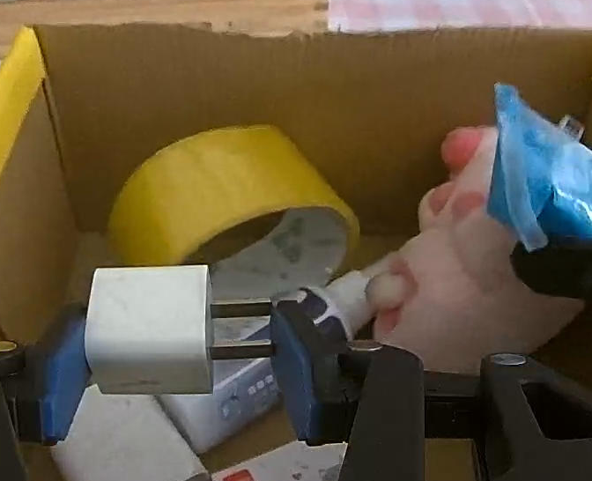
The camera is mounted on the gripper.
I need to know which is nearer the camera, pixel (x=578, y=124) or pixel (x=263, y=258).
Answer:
pixel (x=578, y=124)
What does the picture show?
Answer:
A gripper holds a small white item with two metal prongs above an open cardboard box containing a yellow roll, a pink toy and other items.
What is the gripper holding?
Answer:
A white plug adapter
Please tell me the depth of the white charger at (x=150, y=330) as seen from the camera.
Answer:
0.133 m
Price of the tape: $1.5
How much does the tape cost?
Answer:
$1.5
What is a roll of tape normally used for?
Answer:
Sealing or sticking things together
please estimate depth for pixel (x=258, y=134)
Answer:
0.242 m
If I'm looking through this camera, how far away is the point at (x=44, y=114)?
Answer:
0.240 m
